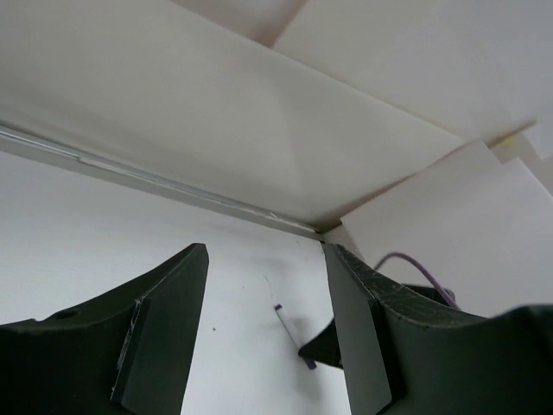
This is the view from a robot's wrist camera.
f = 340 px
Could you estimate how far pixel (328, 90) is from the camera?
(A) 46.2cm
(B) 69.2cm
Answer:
A
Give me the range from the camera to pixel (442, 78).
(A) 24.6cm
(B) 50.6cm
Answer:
B
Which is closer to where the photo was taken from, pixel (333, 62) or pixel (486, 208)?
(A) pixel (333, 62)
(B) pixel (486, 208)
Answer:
A
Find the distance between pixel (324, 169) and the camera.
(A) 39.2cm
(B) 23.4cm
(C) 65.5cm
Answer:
C
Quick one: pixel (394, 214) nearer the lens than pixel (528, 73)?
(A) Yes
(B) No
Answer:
B
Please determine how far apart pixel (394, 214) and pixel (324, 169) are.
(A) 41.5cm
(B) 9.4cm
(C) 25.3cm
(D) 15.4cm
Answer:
C
